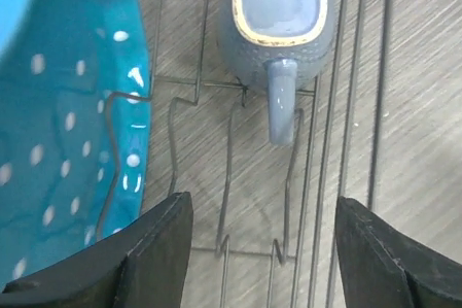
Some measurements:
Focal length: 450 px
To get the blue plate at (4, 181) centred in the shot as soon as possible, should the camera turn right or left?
Left
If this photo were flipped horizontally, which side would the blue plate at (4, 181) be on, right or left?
Right
